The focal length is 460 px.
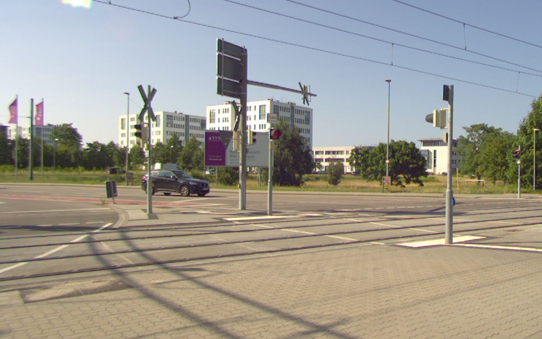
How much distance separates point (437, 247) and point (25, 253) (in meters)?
8.06

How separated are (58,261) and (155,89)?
10.3m

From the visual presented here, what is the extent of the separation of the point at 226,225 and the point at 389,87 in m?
25.5

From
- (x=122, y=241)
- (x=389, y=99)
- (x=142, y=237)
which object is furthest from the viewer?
(x=389, y=99)

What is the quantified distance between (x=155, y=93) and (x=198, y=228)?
667cm

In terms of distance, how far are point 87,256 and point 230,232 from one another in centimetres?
404

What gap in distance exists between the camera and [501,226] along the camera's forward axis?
44.2 ft

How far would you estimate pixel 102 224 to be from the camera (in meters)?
13.9

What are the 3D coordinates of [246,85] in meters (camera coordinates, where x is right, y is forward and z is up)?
(-0.97, 19.13, 3.31)

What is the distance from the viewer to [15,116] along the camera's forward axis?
73626 millimetres

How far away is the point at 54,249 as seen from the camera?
9717 millimetres

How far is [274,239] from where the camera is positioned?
11.0m

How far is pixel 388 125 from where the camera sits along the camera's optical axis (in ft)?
117

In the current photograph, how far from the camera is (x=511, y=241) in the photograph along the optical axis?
9820mm

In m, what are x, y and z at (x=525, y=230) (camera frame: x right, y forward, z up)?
(6.90, 11.84, -1.60)

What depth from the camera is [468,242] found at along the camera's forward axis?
9841 mm

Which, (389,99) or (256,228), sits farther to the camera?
(389,99)

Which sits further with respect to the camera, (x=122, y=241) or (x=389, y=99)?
(x=389, y=99)

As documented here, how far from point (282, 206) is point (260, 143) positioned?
3483cm

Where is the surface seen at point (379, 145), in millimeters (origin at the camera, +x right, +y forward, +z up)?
(12745, 53155, 2720)

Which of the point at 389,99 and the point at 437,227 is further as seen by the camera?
the point at 389,99

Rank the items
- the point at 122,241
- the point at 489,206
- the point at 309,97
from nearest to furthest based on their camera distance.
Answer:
the point at 122,241
the point at 489,206
the point at 309,97

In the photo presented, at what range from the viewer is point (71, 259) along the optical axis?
28.3 ft
